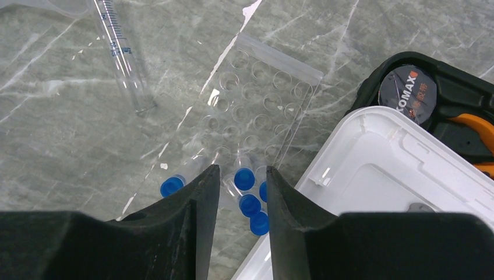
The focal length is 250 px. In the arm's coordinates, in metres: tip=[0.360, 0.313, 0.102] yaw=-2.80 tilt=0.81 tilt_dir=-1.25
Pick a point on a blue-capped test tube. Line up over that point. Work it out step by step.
Blue-capped test tube: at (191, 168)
Going straight down, the gripper lands at: (243, 152)
Offset right in the image ≈ -0.050 m
Offset up in the image ≈ -0.015 m
Image right, in the arm's axes = (cos(yaw), sin(yaw)) = (cos(-2.80), sin(-2.80)) = (-0.942, -0.335)
Image up, in the arm's axes = (-sin(yaw), cos(yaw)) = (0.335, -0.942)
Move = offset right · image right + offset up · image up = -0.050 · (-0.942, -0.335) + (-0.015) · (0.335, -0.942) = (0.042, 0.031) m
New position = tip + move = (0.360, 0.313) + (0.042, 0.031) = (0.402, 0.344) m
Distance to move = √(0.042² + 0.031²) = 0.052 m
Already lined up (within 0.02 m)? 0.052 ≥ 0.02, so no
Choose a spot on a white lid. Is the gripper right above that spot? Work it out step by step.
White lid: at (383, 167)
Going straight down, the gripper lands at: (243, 152)
Offset right in the image ≈ 0.112 m
Offset up in the image ≈ -0.008 m
Image right, in the arm's axes = (cos(yaw), sin(yaw)) = (cos(-2.80), sin(-2.80)) = (-0.942, -0.335)
Image up, in the arm's axes = (-sin(yaw), cos(yaw)) = (0.335, -0.942)
Move = offset right · image right + offset up · image up = 0.112 · (-0.942, -0.335) + (-0.008) · (0.335, -0.942) = (-0.108, -0.030) m
New position = tip + move = (0.360, 0.313) + (-0.108, -0.030) = (0.252, 0.283) m
Distance to move = √((-0.108)² + (-0.030)²) = 0.112 m
Lined up (within 0.02 m)? 0.112 ≥ 0.02, so no
